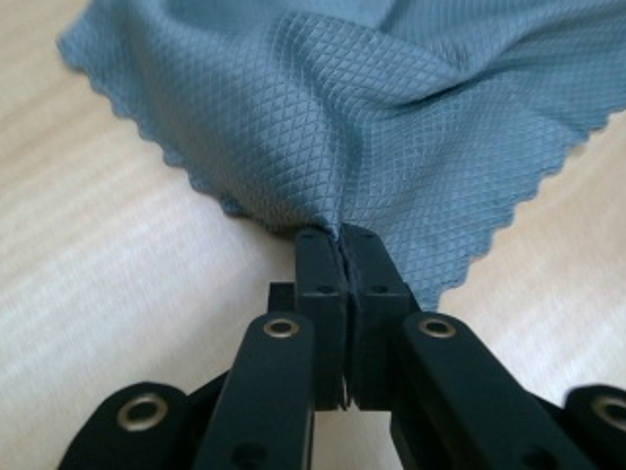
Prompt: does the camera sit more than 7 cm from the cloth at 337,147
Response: yes

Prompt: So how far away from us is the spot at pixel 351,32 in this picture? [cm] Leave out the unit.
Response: 11.4

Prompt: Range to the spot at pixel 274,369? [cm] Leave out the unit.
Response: 6.1

